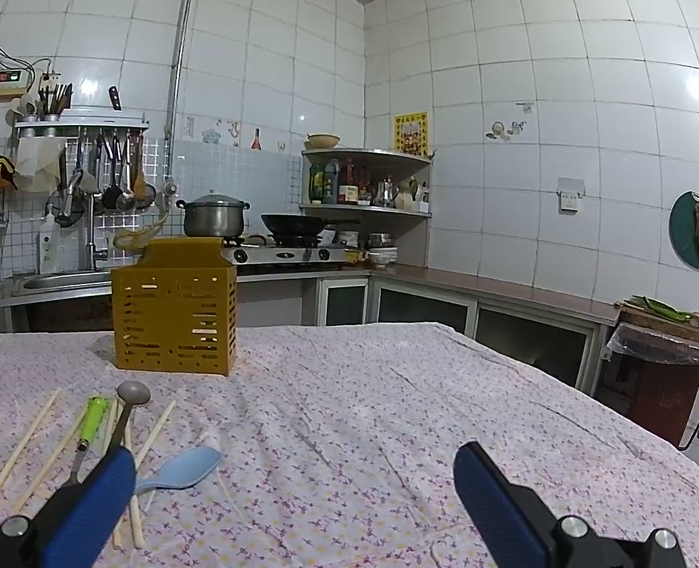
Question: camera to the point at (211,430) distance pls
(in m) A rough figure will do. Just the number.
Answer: 0.3

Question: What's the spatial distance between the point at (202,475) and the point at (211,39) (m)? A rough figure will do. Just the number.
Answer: 2.1

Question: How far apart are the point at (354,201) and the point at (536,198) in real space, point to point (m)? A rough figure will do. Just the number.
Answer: 1.0

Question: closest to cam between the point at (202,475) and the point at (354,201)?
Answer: point at (202,475)

